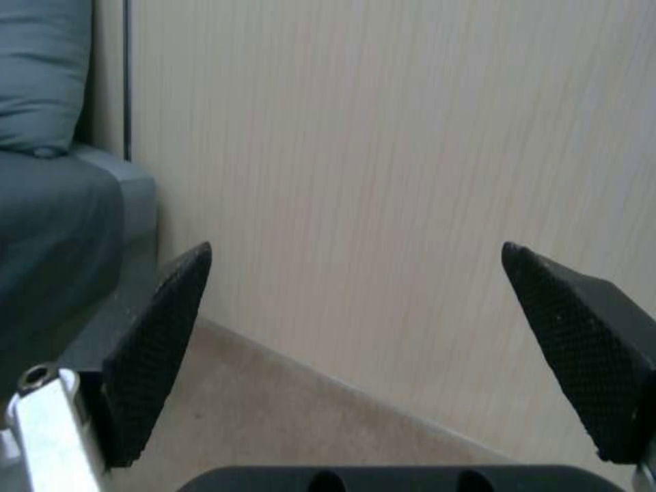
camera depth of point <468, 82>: 0.570 metres
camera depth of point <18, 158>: 0.675 metres
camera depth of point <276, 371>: 0.864 metres
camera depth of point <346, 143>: 0.670 metres
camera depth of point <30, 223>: 0.561 metres
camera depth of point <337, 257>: 0.737 metres
